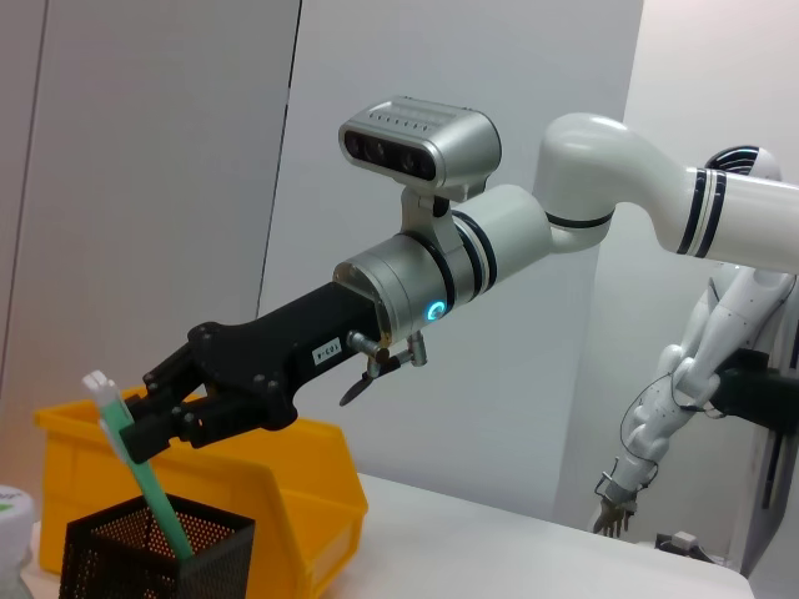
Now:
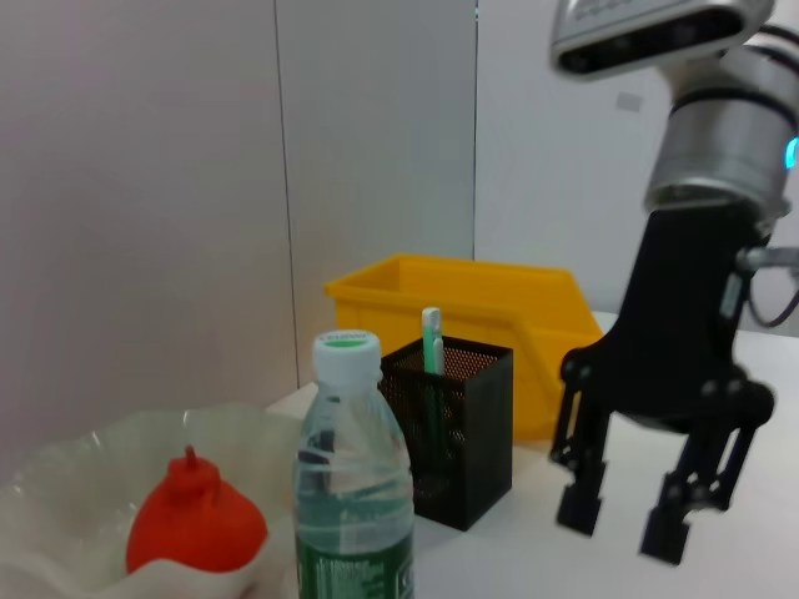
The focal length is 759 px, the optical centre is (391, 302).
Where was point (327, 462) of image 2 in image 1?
out of view
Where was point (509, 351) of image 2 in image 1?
[251, 522]
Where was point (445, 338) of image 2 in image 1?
[172, 499]
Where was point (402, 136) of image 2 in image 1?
[177, 254]
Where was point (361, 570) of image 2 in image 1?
out of view
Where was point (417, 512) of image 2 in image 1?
out of view
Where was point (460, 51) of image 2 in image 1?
[257, 181]
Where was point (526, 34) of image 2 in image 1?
[327, 178]
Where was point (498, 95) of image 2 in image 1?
[292, 233]
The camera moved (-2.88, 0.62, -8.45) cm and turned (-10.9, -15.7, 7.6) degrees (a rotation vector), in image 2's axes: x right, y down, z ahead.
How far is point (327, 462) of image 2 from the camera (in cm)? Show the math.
Match in image 1: out of view, so can't triangulate
Depth by eye ≈ 34.8 cm
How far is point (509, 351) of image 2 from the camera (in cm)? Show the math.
Match in image 1: (251, 522)
Lens distortion: small
Without the rotation = (251, 522) rotated by (10.9, 15.7, -7.6) degrees = (482, 373)
Disparity in x = 482 − 509 = -27 px
Pixels from centre = 482 − 391 = 91 px
Depth = (focal length × move right − pixels from centre × move ahead) ÷ disparity = (759 × (-2.88) − 91 × (-8.45)) ÷ (-27) = (-2185.92 − (-768.95)) ÷ (-27) = -1416.97 ÷ (-27) = 52.5 cm
